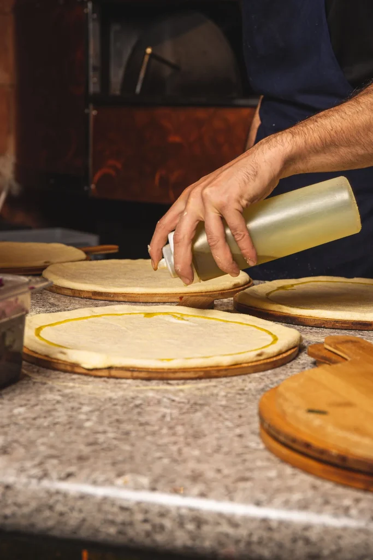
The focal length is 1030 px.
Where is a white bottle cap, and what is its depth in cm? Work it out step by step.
Location: (170, 260)
Edges: (163, 247), (193, 283)
Size in the image = sqrt((193 - 163)^2 + (283 - 247)^2) = 47 px
Actual size ≈ 5.5 cm
Distance = focal length * actual size / size in the image = 1030 * 5.5 / 47 = 120.5 cm
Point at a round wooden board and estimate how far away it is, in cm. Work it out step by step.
Location: (161, 373)
Edges: (25, 360), (286, 362)
Size in the image = sqrt((286 - 25)^2 + (362 - 360)^2) = 261 px
Actual size ≈ 26.4 cm
Distance = focal length * actual size / size in the image = 1030 * 26.4 / 261 = 104.2 cm
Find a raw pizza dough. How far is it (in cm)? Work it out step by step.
Location: (157, 338)
Edges: (27, 336), (300, 340)
Size in the image = sqrt((300 - 27)^2 + (340 - 336)^2) = 273 px
Actual size ≈ 30.0 cm
Distance = focal length * actual size / size in the image = 1030 * 30.0 / 273 = 113.2 cm
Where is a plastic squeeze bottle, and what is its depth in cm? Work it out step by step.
Location: (281, 227)
Edges: (160, 267), (355, 200)
Size in the image = sqrt((355 - 160)^2 + (267 - 200)^2) = 206 px
Actual size ≈ 23.7 cm
Distance = focal length * actual size / size in the image = 1030 * 23.7 / 206 = 118.5 cm
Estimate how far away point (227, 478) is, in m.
0.846
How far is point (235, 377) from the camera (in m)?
1.043
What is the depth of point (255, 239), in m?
1.197
